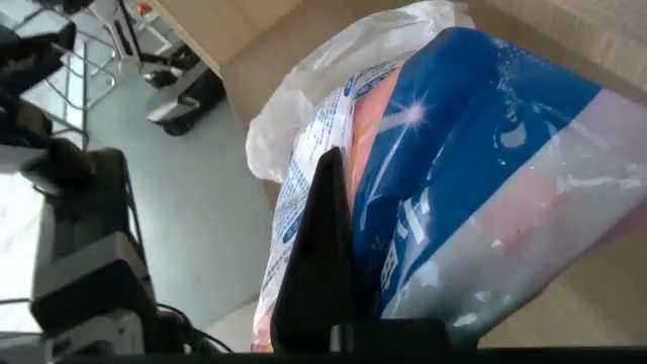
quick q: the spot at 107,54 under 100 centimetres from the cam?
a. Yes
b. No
b

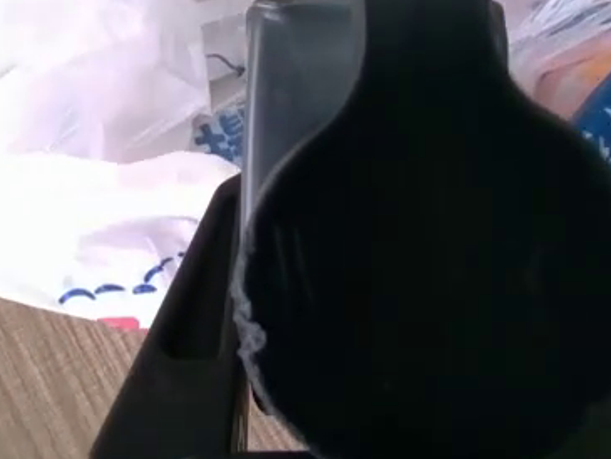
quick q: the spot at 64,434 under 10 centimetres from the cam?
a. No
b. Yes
a

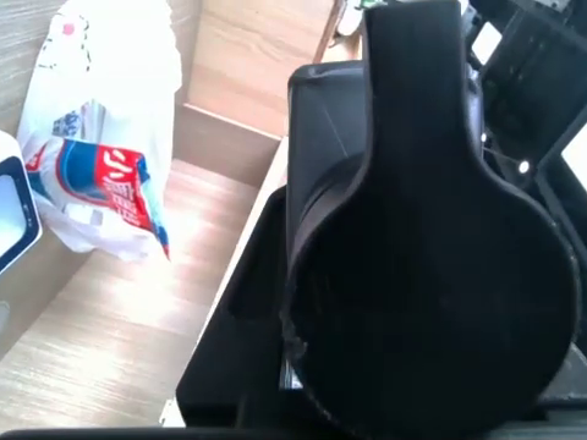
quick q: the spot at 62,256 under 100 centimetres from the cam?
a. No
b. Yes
b

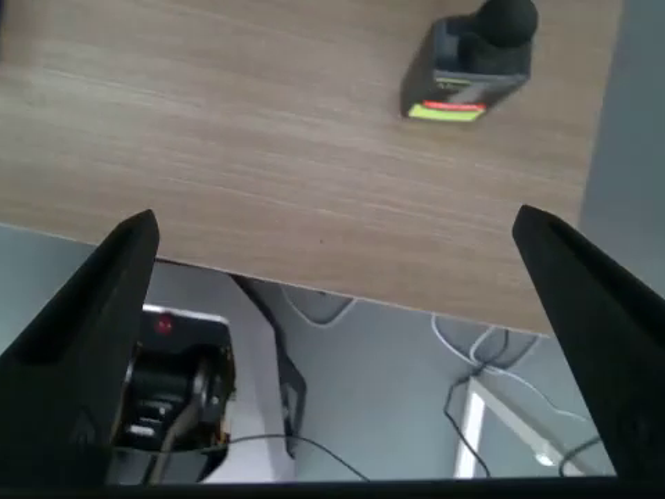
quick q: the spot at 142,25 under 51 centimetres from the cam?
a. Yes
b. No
a

